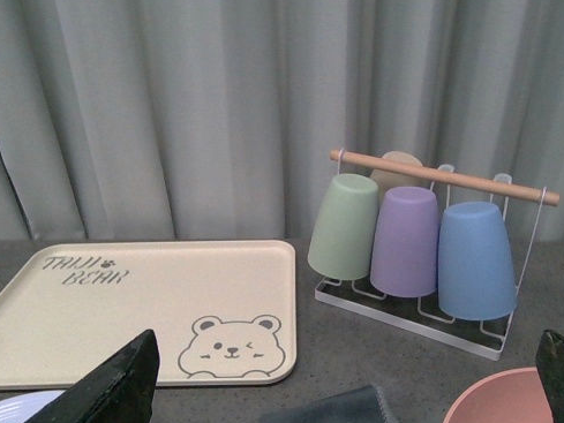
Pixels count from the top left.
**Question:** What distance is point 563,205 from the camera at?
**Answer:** 27.2 inches.

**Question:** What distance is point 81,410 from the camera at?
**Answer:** 2.9 inches.

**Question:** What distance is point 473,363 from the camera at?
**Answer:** 18.9 inches.

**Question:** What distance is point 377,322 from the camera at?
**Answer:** 21.5 inches.

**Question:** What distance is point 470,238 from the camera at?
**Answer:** 17.3 inches.

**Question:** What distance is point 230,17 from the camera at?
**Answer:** 22.6 inches.

